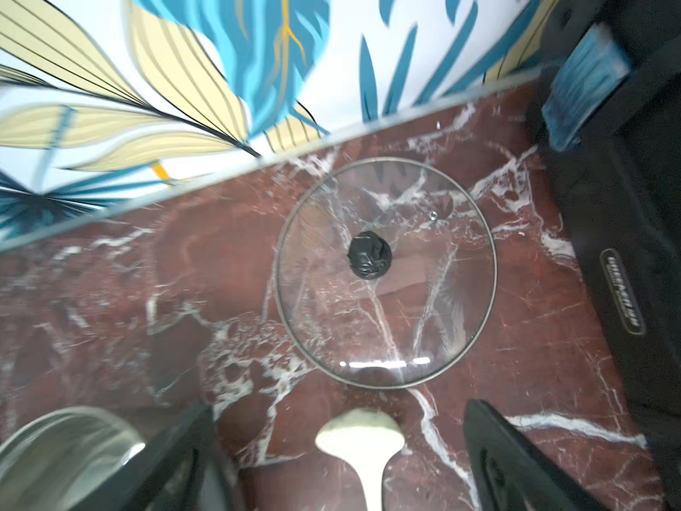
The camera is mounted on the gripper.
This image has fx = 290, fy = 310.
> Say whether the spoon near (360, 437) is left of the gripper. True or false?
False
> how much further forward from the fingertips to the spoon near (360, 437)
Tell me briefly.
3.8 inches more.
